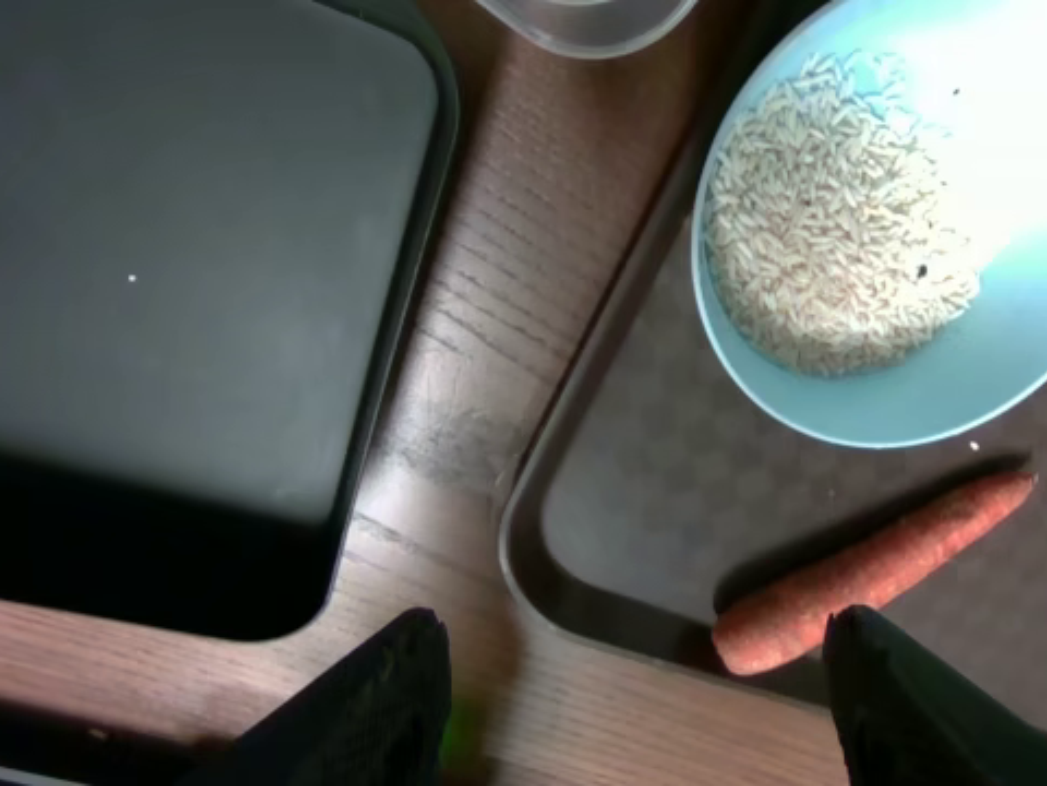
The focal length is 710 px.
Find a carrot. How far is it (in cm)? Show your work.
Pixel: (768, 629)
Opposite edges: (720, 655), (1030, 490)
Span in the image = sqrt((1030 - 720)^2 + (655 - 490)^2) = 351 px
Real span: about 12.8 cm
Distance from the camera = focal length * real span / span in the image = 710 * 12.8 / 351 = 25.9 cm
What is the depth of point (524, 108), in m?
0.200
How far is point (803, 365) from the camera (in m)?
0.216
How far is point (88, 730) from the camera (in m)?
0.270
